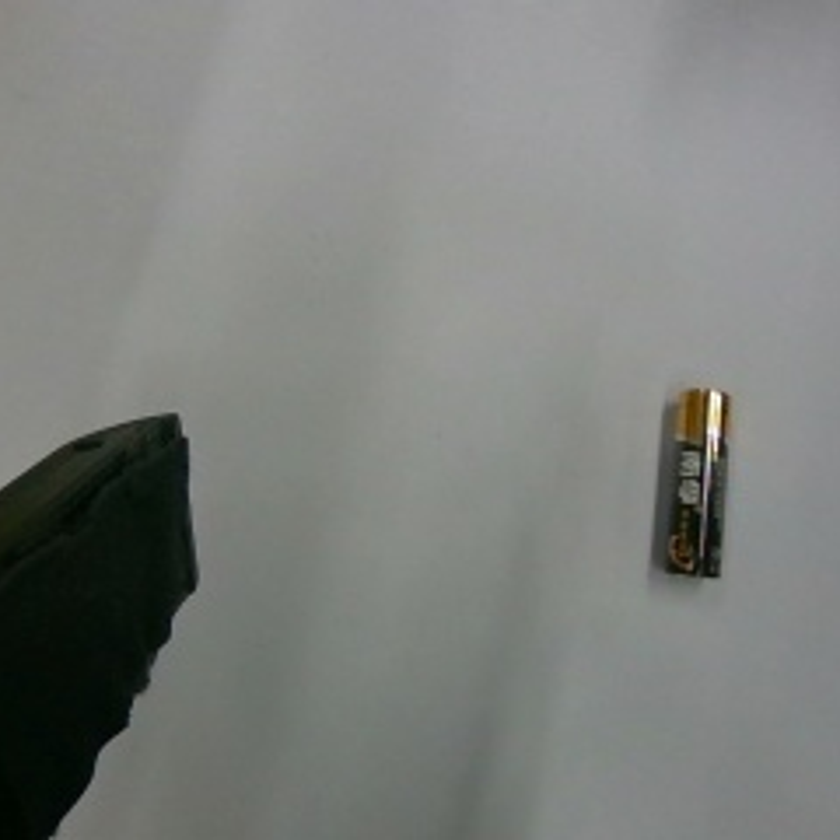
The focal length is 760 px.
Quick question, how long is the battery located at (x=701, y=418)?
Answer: 4.9 centimetres.
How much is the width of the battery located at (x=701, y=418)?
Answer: 1.4 centimetres.
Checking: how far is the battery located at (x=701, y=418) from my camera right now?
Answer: 20.1 centimetres.
